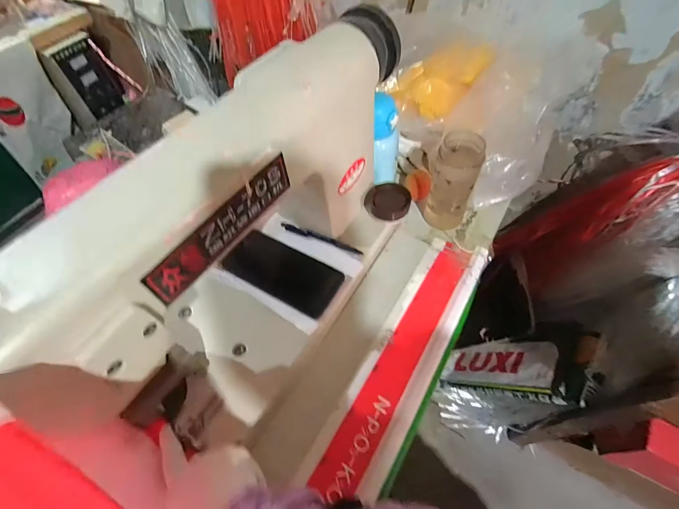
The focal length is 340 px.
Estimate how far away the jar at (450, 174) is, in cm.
54.3
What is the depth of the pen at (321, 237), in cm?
51.7
